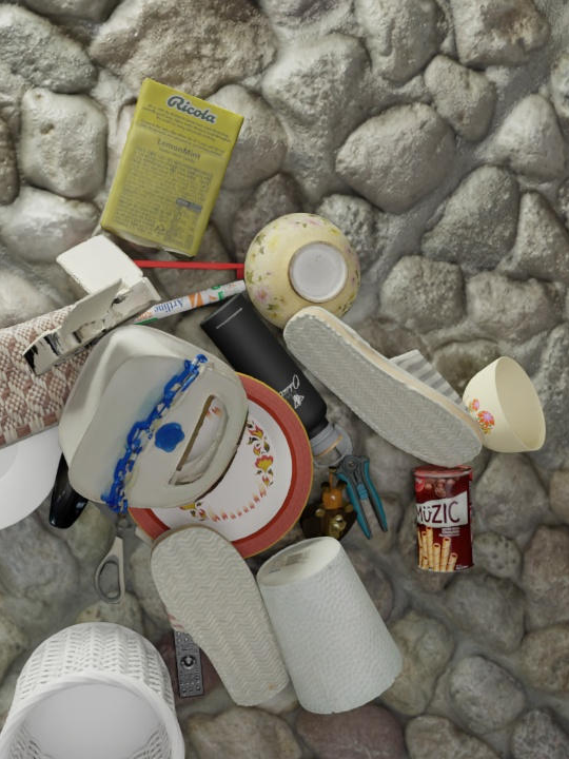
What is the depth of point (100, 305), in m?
0.957
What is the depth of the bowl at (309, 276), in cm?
113.1
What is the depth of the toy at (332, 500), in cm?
115.6
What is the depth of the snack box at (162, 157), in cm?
111.5
